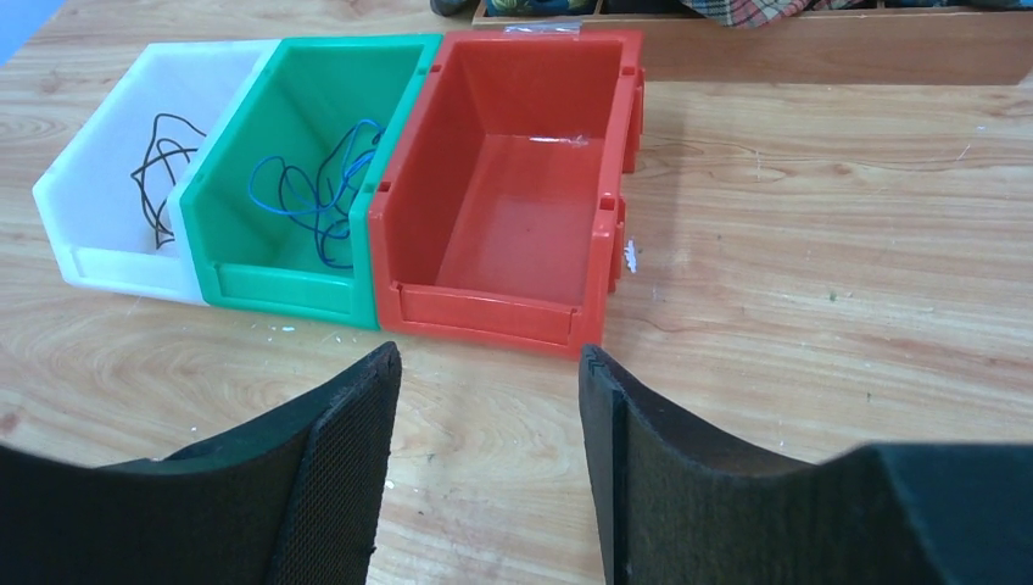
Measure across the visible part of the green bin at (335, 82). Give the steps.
Real size ≈ 18.2 cm
Edge pixels: (268, 311), (329, 37)
Size in pixels = √((329 - 268)² + (311 - 37)²) = 281 px
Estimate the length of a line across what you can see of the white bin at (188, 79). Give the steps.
Real size ≈ 18.5 cm
Edge pixels: (106, 289), (176, 43)
Size in pixels = √((176 - 106)² + (289 - 43)²) = 256 px
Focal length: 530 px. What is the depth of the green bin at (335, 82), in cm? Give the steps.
Depth = focal length × real size / size in pixels = 530 × 18.2 / 281 = 34.3 cm
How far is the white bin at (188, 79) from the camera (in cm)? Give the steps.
Depth = focal length × real size / size in pixels = 530 × 18.5 / 256 = 38.3 cm
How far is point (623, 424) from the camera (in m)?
0.09
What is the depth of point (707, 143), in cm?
34.2
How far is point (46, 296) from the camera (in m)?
0.39
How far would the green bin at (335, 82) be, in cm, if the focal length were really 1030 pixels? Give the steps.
Depth = focal length × real size / size in pixels = 1030 × 18.2 / 281 = 66.7 cm
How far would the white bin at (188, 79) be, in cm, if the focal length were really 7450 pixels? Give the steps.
Depth = focal length × real size / size in pixels = 7450 × 18.5 / 256 = 538.4 cm
